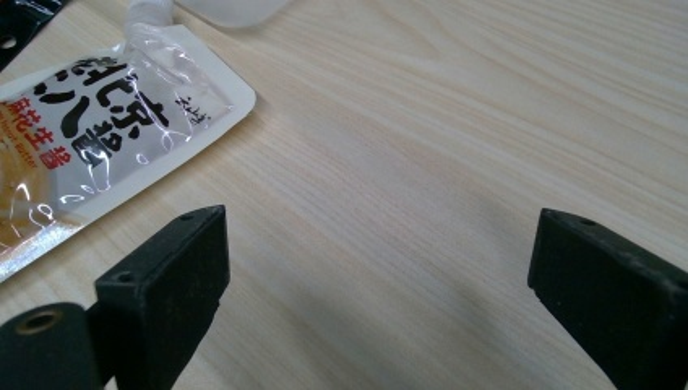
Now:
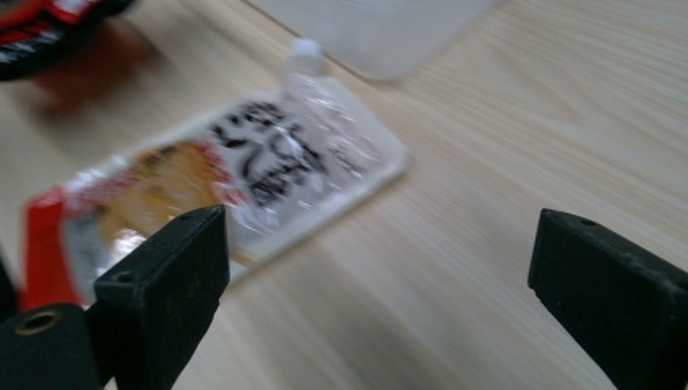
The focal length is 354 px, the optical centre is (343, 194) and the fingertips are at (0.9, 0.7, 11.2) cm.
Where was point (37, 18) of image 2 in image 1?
out of view
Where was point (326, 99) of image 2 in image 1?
[171, 49]
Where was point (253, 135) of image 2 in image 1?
[80, 89]
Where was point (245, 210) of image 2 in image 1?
[68, 169]
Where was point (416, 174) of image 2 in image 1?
[269, 120]
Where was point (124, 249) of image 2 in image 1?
out of view
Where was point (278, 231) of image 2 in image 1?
[110, 189]
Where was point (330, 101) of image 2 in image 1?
[175, 50]
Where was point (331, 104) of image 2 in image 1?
[177, 54]
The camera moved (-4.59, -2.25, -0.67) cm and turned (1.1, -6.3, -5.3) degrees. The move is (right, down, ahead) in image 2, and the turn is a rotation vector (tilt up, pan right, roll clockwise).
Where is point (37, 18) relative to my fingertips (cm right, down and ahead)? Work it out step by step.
Same point in image 1: out of view, so can't triangulate
Depth ~ 17.6 cm
Right of the camera = (x - centre x) * depth / focal length = (37 - 343) * 17.6 / 354 = -15.2 cm
Down from the camera = (y - centre y) * depth / focal length = (18 - 194) * 17.6 / 354 = -8.8 cm
Offset = (right, down, depth) - fingertips = (-15.2, -8.8, 17.6) - (0.9, 0.7, 11.2) = (-16.1, -9.5, 6.4) cm
If I closed now, would that point be between the fingertips? no
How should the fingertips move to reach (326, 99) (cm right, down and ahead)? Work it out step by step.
Same point in image 1: (171, 49)
Lens distortion: small
With the camera's turn undone = (171, 49) rotated by (-1.1, 6.3, 5.3) degrees = (231, 50)
Parallax in x = 231 - 326 = -95 px
Pixels from centre = 231 - 343 = -112 px
Depth = (focal length * move right - pixels from centre * move ahead) / parallax = (354 * (-4.59) - (-112) * (-0.67)) / (-95) = (-1624.86 - 75.04) / (-95) = -1699.9 / (-95) = 17.9 cm
Right of the camera = (x - centre x) * depth / focal length = (326 - 343) * 17.9 / 354 = -0.9 cm
Down from the camera = (y - centre y) * depth / focal length = (99 - 194) * 17.9 / 354 = -4.8 cm
Offset = (right, down, depth) - fingertips = (-0.9, -4.8, 17.9) - (0.9, 0.7, 11.2) = (-1.8, -5.5, 6.7) cm
If I closed now, would that point be between the fingertips? no
